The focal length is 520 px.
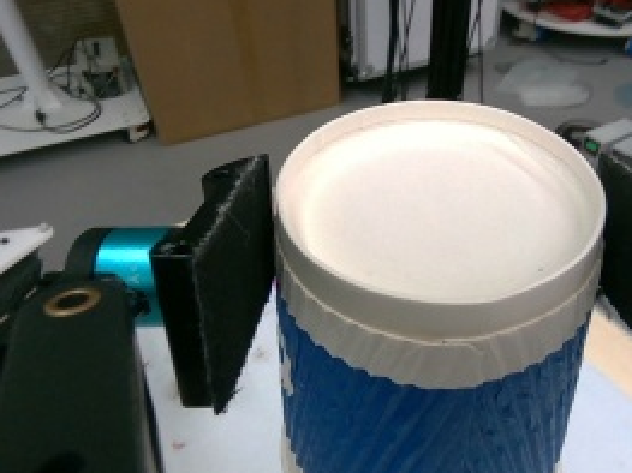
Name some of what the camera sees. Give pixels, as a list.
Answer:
- blue cup [428,414]

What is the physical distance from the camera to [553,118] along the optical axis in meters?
2.026

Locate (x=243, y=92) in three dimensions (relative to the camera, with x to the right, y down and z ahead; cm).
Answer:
(-27.3, -56.5, 208.8)

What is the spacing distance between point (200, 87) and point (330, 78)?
20.49 inches

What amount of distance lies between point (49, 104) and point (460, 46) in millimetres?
1565

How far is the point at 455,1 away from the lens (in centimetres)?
130.6

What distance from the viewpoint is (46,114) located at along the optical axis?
210.9 cm

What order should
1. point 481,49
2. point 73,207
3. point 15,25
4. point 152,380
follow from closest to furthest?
point 152,380 → point 73,207 → point 15,25 → point 481,49

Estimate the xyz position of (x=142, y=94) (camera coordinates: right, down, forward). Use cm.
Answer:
(-62.5, -52.3, 201.1)

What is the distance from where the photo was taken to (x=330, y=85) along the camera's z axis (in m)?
2.190

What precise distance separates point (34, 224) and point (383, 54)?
1.405 metres

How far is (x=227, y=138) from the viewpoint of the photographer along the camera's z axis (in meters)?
2.101

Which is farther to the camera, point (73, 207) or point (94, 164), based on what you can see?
point (94, 164)

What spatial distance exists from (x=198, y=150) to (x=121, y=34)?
844mm

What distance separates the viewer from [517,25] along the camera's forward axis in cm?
272.4

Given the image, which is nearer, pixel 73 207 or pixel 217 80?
pixel 73 207

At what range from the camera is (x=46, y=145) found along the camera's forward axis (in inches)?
77.31

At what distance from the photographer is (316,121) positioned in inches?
84.82
